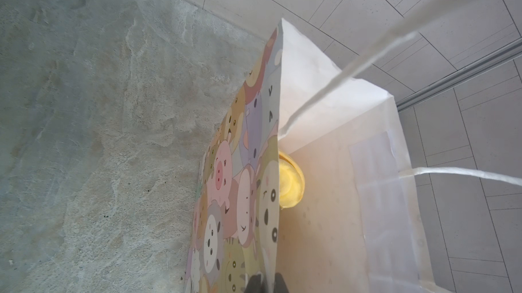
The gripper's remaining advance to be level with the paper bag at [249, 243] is 18 millimeters.
